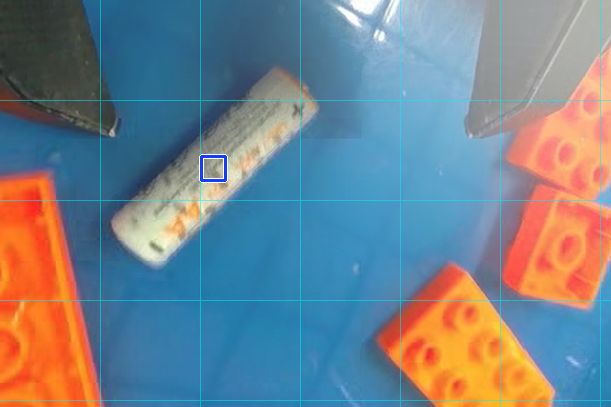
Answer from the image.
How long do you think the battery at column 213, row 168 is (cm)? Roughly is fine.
5
